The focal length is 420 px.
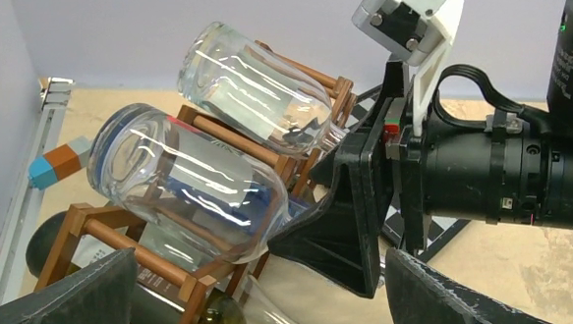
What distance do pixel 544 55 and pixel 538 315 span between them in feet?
1.92

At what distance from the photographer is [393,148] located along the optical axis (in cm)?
20.6

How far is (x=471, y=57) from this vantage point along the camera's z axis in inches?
35.17

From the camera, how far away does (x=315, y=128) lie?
45.8 cm

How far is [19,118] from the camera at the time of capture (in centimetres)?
68.0

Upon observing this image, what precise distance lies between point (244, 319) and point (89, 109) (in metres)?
0.54

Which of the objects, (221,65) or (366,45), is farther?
(366,45)

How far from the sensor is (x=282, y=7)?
75.6 centimetres

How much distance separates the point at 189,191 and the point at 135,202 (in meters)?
0.05

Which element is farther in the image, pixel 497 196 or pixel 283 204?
pixel 283 204

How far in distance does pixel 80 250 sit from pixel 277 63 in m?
0.27

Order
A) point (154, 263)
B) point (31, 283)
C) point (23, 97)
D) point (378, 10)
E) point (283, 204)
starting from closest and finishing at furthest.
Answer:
point (378, 10) → point (154, 263) → point (283, 204) → point (31, 283) → point (23, 97)

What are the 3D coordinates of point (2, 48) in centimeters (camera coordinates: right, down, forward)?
(-42.7, -17.0, 63.5)

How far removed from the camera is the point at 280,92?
1.474 ft

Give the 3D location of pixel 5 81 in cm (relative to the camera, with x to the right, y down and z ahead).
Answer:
(-42.6, -12.3, 63.9)

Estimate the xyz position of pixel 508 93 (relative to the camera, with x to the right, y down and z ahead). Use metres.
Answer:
(0.515, -0.158, 0.988)

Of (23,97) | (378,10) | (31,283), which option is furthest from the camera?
(23,97)

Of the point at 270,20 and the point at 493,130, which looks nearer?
the point at 493,130

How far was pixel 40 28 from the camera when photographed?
0.72 metres

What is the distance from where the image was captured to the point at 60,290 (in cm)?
10.0

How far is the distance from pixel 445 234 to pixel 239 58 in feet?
1.38

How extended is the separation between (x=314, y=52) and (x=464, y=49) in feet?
1.03

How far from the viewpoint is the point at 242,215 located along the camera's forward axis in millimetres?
332
